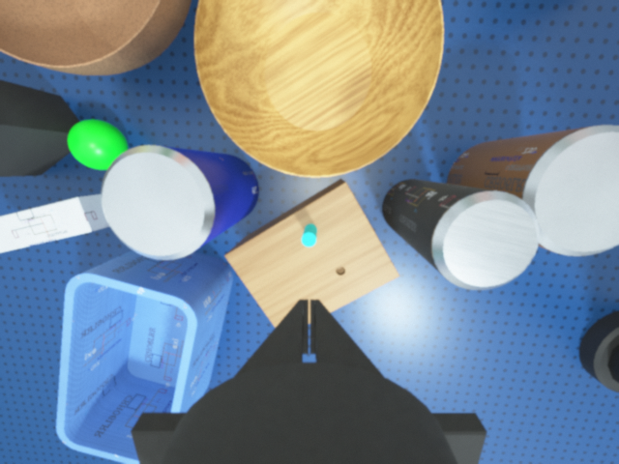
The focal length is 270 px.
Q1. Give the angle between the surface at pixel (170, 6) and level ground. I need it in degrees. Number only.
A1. 85

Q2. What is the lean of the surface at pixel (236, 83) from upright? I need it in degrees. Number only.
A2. 44

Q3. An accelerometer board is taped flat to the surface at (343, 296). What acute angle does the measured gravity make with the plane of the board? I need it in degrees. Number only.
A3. 90

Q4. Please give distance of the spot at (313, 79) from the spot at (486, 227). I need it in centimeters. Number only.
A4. 19

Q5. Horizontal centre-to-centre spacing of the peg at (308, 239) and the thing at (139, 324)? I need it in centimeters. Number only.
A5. 20

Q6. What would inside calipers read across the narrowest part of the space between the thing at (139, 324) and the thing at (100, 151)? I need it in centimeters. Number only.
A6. 8

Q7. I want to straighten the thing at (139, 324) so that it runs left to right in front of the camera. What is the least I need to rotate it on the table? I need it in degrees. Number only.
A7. 74

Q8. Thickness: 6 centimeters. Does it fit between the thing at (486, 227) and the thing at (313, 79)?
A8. no

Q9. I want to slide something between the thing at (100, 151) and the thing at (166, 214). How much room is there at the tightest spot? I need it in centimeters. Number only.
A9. 6

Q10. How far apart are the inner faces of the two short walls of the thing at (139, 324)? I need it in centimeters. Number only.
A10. 16

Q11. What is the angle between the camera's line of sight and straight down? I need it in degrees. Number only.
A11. 14

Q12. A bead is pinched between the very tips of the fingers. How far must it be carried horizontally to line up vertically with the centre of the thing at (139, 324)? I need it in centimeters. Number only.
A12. 19

